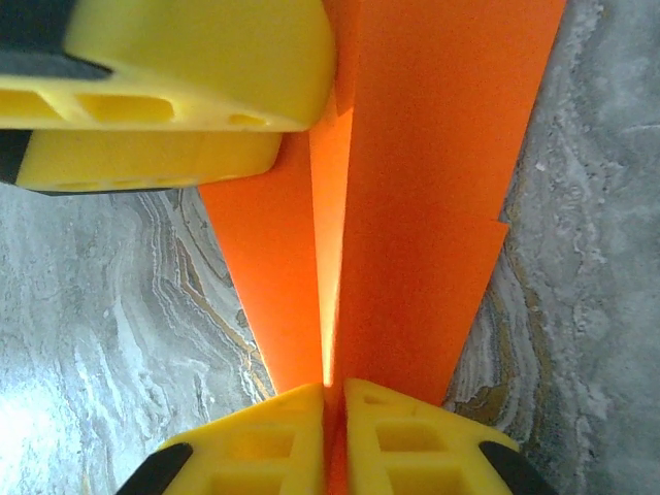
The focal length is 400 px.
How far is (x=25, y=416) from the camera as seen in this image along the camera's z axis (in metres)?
0.15

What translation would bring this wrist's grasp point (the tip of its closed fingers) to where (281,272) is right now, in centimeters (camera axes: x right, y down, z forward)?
(-1.4, -2.9, 1.4)

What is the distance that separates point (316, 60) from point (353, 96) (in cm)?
2.8

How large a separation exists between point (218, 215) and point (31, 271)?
9.8 cm

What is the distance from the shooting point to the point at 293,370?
0.10 meters

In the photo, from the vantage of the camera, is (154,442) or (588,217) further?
(154,442)

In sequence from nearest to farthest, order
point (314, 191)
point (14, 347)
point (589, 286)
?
1. point (589, 286)
2. point (314, 191)
3. point (14, 347)

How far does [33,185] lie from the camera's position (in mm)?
95

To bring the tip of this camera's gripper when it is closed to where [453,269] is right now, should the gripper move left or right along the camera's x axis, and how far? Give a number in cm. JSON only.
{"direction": "right", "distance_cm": 2.5}

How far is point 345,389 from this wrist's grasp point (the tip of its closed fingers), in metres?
0.01

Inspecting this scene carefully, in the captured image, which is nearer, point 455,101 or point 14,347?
point 455,101

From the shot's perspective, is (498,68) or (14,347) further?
(14,347)

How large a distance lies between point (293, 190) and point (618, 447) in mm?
92

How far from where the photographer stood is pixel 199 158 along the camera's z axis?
102 mm

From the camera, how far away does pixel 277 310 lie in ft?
0.34

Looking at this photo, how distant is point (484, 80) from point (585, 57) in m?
0.02

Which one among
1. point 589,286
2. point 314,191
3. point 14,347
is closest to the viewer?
point 589,286

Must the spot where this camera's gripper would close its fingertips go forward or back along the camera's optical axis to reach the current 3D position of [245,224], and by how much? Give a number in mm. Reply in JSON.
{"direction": "forward", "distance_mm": 21}

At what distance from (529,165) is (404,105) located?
1.22 inches

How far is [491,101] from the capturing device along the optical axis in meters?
0.09

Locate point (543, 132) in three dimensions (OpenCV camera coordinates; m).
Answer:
(0.048, -0.026, 0.089)

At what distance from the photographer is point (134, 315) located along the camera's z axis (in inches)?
5.23

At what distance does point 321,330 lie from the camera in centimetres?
9.3

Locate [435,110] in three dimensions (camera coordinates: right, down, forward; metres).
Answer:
(0.023, -0.030, 0.089)

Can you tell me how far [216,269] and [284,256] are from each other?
2.6 cm

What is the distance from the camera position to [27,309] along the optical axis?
0.16 meters

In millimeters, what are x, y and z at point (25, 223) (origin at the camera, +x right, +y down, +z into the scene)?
(-127, -10, 165)
